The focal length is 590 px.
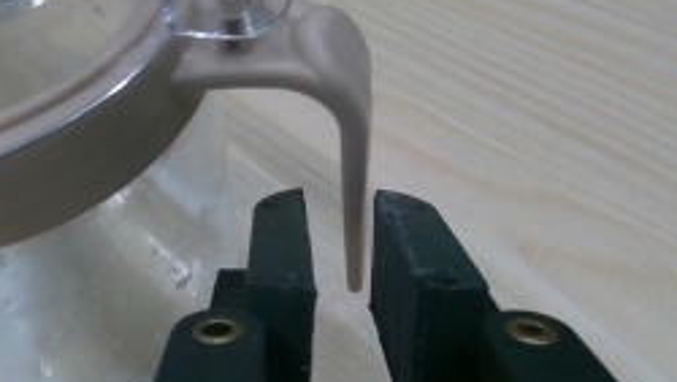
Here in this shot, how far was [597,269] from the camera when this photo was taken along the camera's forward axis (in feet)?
0.556

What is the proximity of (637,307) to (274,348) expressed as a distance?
12.5 centimetres

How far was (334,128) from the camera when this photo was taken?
0.197 metres

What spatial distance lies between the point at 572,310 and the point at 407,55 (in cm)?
10.9

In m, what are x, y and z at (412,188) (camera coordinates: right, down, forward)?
(0.022, -0.001, 0.183)

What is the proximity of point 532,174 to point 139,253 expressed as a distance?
4.76 inches

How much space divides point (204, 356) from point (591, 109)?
0.183 metres

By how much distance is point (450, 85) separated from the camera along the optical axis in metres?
0.213

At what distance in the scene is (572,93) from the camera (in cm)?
21.4

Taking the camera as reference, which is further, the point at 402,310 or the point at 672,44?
the point at 672,44

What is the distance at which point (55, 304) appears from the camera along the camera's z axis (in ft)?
0.441

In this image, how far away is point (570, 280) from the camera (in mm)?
167

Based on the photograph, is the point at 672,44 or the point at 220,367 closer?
the point at 220,367

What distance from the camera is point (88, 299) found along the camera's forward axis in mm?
138

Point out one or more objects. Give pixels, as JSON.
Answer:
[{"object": "tan latch lever", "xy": [356, 125]}]

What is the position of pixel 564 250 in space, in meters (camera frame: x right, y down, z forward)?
(0.064, 0.017, 0.173)

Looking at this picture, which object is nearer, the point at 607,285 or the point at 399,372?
the point at 399,372

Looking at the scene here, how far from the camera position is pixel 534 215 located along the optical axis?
0.589ft
